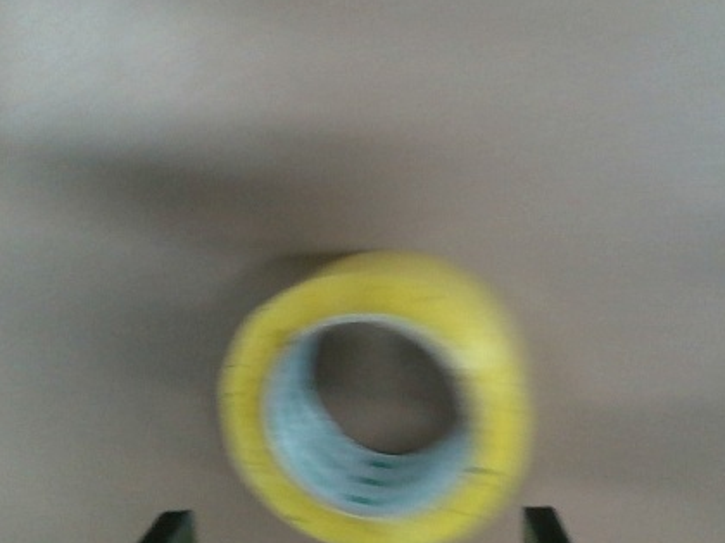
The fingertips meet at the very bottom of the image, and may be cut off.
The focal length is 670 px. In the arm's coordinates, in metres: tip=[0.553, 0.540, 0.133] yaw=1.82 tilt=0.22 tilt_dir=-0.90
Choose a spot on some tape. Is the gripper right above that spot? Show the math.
Tape: pixel (377, 400)
Going straight down, the gripper lands at: (433, 369)
Error right in the image ~ -0.025 m
Error up in the image ~ -0.015 m
Image right, in the arm's axes = (cos(yaw), sin(yaw)) = (cos(1.82), sin(1.82)) = (-0.247, 0.969)
Image up, in the arm's axes = (-sin(yaw), cos(yaw)) = (-0.969, -0.247)
Move = error right * image right + error up * image up = -0.025 * (-0.247, 0.969) + (-0.015) * (-0.969, -0.247) = (0.021, -0.021) m
New position = tip + move = (0.553, 0.540) + (0.021, -0.021) = (0.574, 0.519) m
Length of the move = sqrt(0.021**2 + (-0.021)**2) = 0.030 m
Lined up (within 0.02 m)? 0.030 >= 0.02, so no
